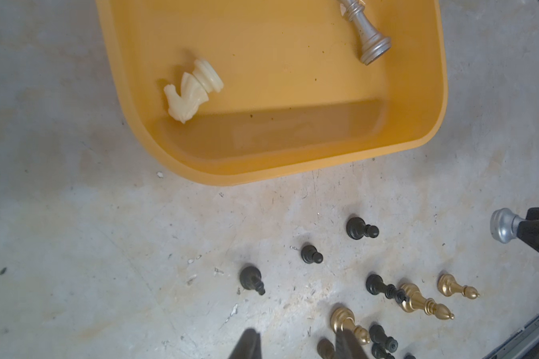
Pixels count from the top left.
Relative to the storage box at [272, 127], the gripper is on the right.
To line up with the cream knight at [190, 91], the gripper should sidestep left.
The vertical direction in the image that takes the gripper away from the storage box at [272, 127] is down.
